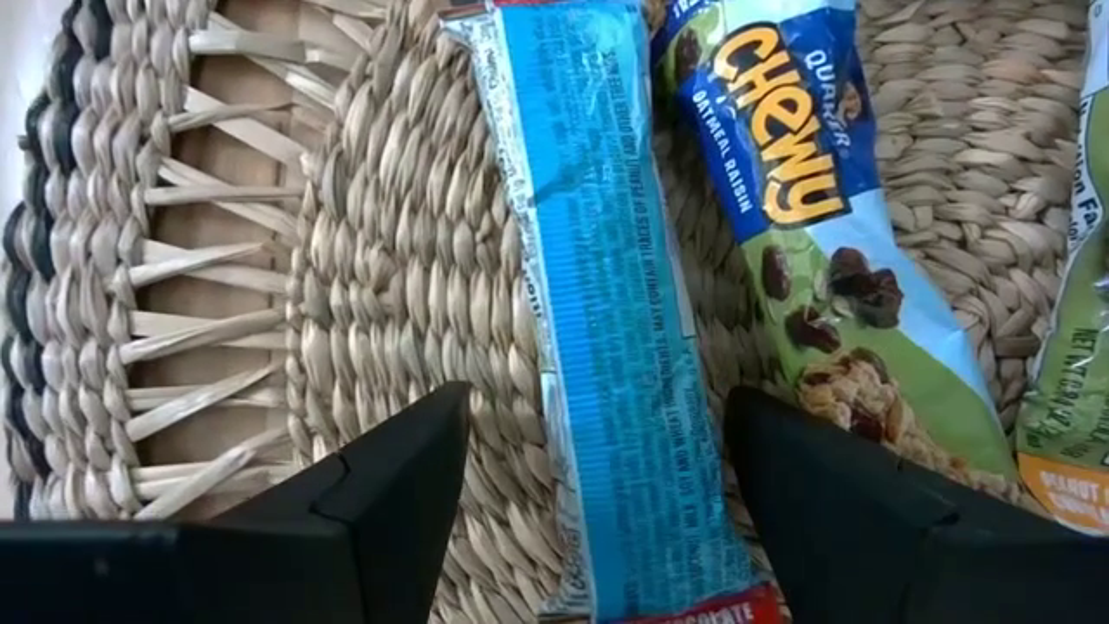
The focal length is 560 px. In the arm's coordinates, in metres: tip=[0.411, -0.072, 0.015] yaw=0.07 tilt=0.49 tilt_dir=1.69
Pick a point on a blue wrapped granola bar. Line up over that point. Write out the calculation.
Blue wrapped granola bar: pixel (598, 330)
Going straight down, the gripper lands at: (611, 414)
Error right in the image ~ -0.003 m
Error up in the image ~ 0.014 m
Image right, in the arm's axes = (cos(yaw), sin(yaw)) = (cos(0.07), sin(0.07)) = (0.998, 0.070)
Image up, in the arm's axes = (-sin(yaw), cos(yaw)) = (-0.070, 0.998)
Move = error right * image right + error up * image up = -0.003 * (0.998, 0.070) + 0.014 * (-0.070, 0.998) = (-0.004, 0.014) m
Goal = tip + move = (0.411, -0.072) + (-0.004, 0.014) = (0.407, -0.058) m
Length of the move = sqrt((-0.004)**2 + 0.014**2) = 0.015 m
Lined up before moving (within 0.02 m)? 0.015 < 0.02, so yes
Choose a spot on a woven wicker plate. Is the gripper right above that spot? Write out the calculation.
Woven wicker plate: pixel (373, 227)
Going straight down, the gripper lands at: (611, 414)
Error right in the image ~ -0.052 m
Error up in the image ~ 0.041 m
Image right, in the arm's axes = (cos(yaw), sin(yaw)) = (cos(0.07), sin(0.07)) = (0.998, 0.070)
Image up, in the arm's axes = (-sin(yaw), cos(yaw)) = (-0.070, 0.998)
Move = error right * image right + error up * image up = -0.052 * (0.998, 0.070) + 0.041 * (-0.070, 0.998) = (-0.055, 0.037) m
Goal = tip + move = (0.411, -0.072) + (-0.055, 0.037) = (0.356, -0.035) m
Length of the move = sqrt((-0.055)**2 + 0.037**2) = 0.066 m
Lined up (within 0.02 m)? 0.066 >= 0.02, so no
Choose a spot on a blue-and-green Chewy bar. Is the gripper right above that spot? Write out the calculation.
Blue-and-green Chewy bar: pixel (806, 227)
Going straight down, the gripper lands at: (611, 414)
Error right in the image ~ 0.030 m
Error up in the image ~ 0.030 m
Image right, in the arm's axes = (cos(yaw), sin(yaw)) = (cos(0.07), sin(0.07)) = (0.998, 0.070)
Image up, in the arm's axes = (-sin(yaw), cos(yaw)) = (-0.070, 0.998)
Move = error right * image right + error up * image up = 0.030 * (0.998, 0.070) + 0.030 * (-0.070, 0.998) = (0.028, 0.032) m
Goal = tip + move = (0.411, -0.072) + (0.028, 0.032) = (0.439, -0.040) m
Length of the move = sqrt(0.028**2 + 0.032**2) = 0.043 m
Lined up (within 0.02 m)? 0.043 >= 0.02, so no
